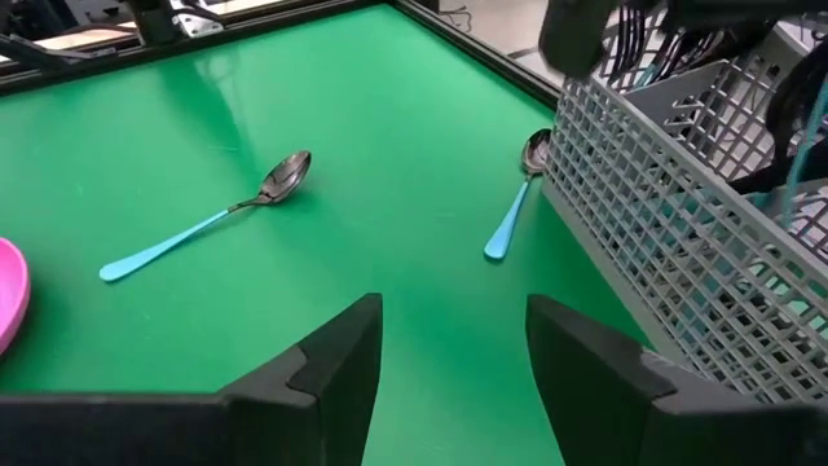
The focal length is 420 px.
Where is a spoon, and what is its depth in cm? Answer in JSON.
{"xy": [286, 175], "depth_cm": 38.9}
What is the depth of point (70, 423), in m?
0.035
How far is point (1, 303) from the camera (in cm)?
31.4
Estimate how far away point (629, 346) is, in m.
0.075
